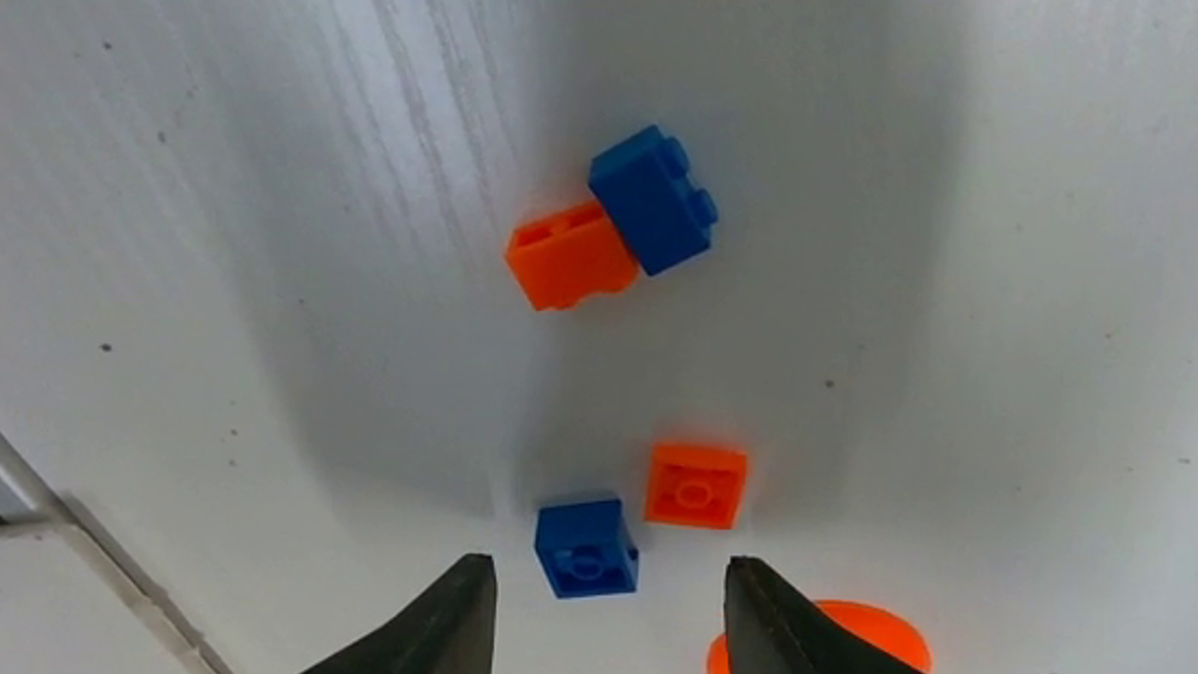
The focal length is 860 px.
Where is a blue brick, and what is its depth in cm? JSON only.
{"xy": [589, 548], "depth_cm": 15.5}
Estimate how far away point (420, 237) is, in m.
0.123
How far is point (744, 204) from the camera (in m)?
0.116
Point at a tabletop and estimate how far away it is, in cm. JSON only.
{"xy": [235, 180], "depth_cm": 11.9}
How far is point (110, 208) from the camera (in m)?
0.123
